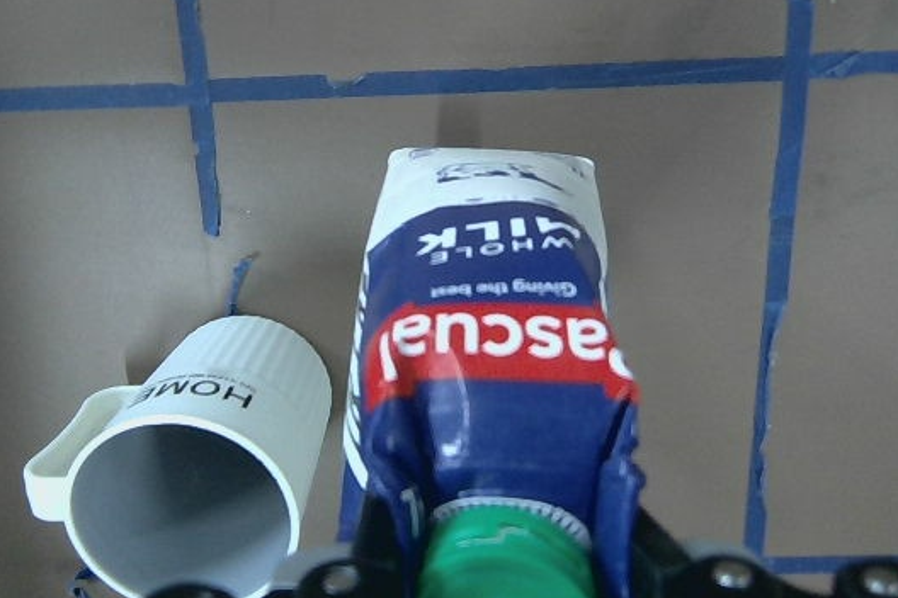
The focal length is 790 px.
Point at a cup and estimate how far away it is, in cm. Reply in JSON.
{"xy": [177, 476], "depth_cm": 34.6}
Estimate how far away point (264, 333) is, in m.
0.343
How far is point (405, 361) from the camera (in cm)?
15.7
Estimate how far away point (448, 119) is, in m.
0.331
